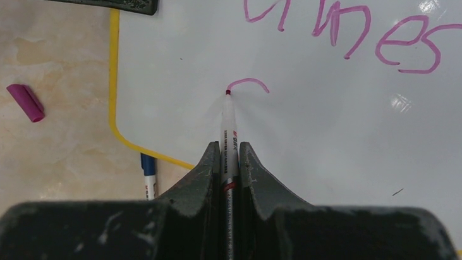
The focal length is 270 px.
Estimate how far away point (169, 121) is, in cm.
21.7
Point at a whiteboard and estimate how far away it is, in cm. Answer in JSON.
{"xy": [378, 120], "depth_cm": 18.8}
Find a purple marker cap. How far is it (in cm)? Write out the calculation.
Position in the image: (23, 95)
Opposite edges: (14, 84), (42, 119)
Size in the image = √((42 - 14)² + (119 - 84)²) = 45 px
Real size ≈ 4.3 cm
Depth = focal length · real size / size in the image = 270 · 4.3 / 45 = 25.8 cm
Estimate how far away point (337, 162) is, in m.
0.22
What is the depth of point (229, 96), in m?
0.19
